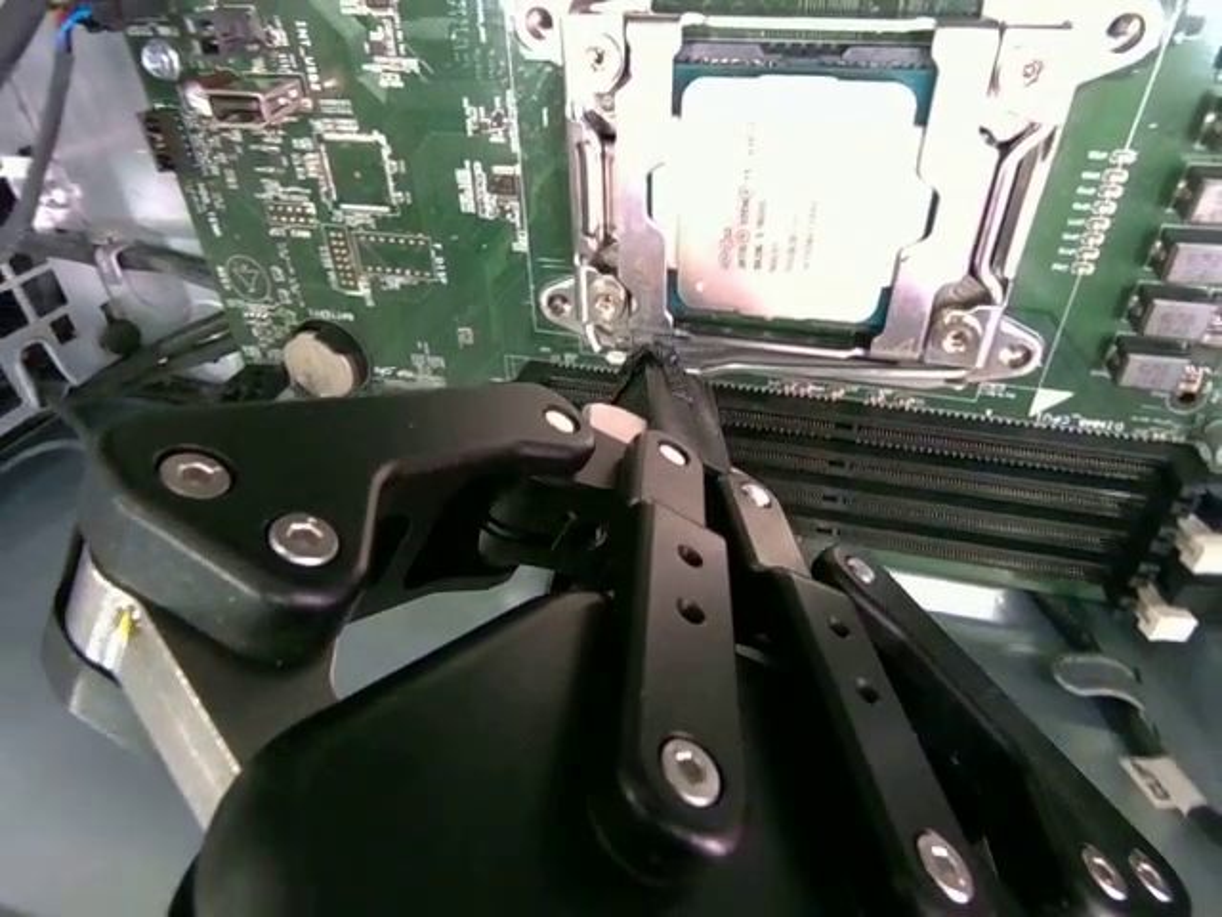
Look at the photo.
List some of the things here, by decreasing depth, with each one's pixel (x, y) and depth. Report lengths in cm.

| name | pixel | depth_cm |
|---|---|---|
| black cable | [209, 339] | 22.4 |
| black cable | [63, 245] | 21.4 |
| green motherboard | [396, 174] | 16.4 |
| black cable | [1133, 728] | 15.8 |
| white cable connector | [1159, 621] | 15.4 |
| white cable connector | [1198, 545] | 14.3 |
| metal CPU socket bracket | [1009, 79] | 11.8 |

